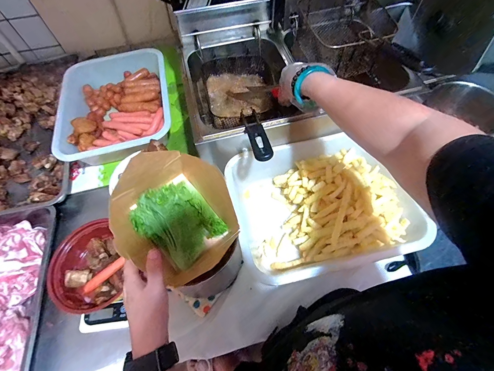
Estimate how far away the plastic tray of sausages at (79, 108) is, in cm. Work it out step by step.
Edge pixels: (55, 120), (171, 120)
Actual size ≈ 33.7 cm
Size in the image = 171 − 55 = 116 px
Focal length ≈ 250 px
Distance = focal length × actual size ÷ size in the image = 250 × 33.7 ÷ 116 = 72.6 cm
